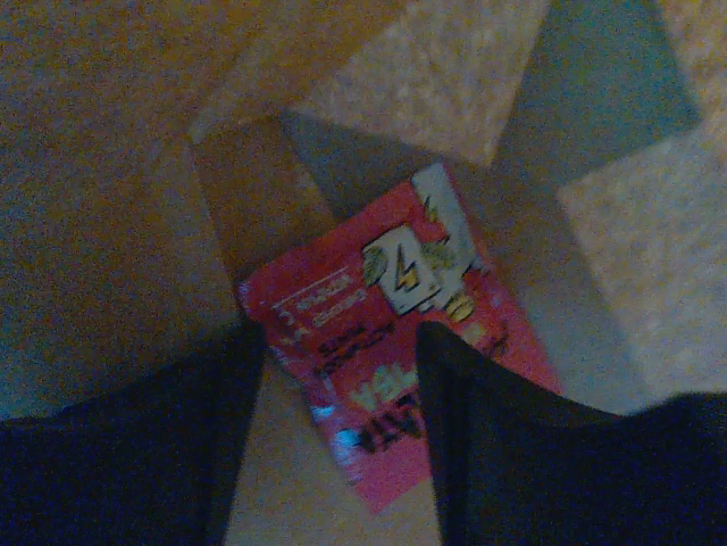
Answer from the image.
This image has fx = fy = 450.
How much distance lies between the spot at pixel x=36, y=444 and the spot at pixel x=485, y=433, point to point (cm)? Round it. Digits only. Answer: 6
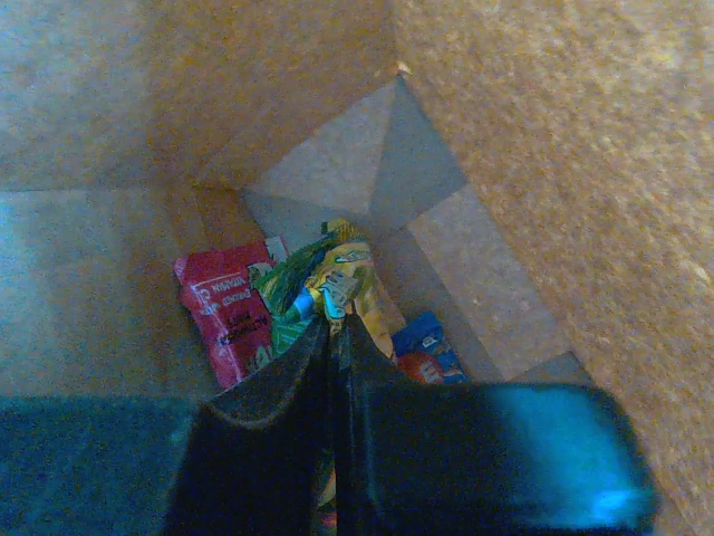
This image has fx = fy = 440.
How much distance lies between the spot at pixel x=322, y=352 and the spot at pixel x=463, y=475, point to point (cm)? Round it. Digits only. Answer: 9
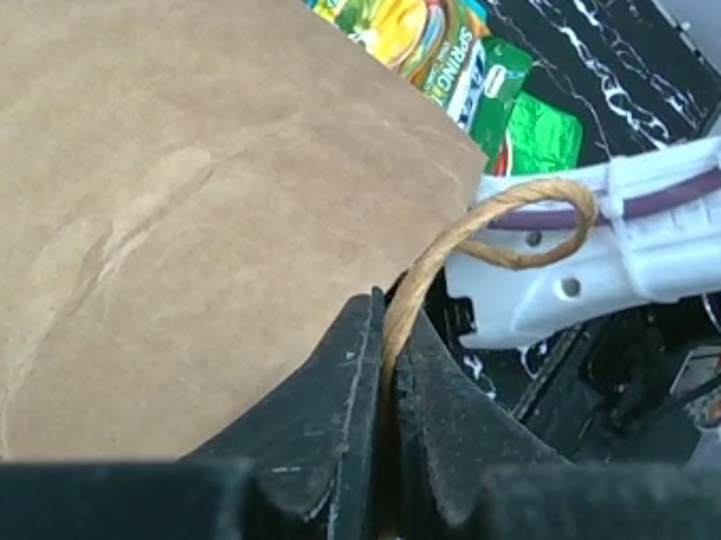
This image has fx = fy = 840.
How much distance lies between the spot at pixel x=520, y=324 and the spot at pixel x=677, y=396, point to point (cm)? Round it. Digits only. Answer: 37
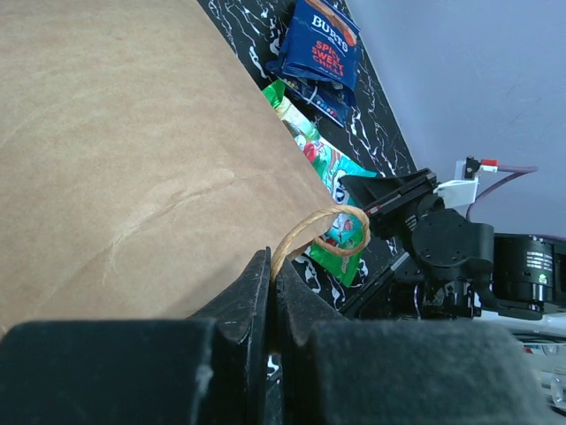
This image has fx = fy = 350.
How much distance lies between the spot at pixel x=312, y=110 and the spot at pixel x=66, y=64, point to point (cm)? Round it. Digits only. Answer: 43
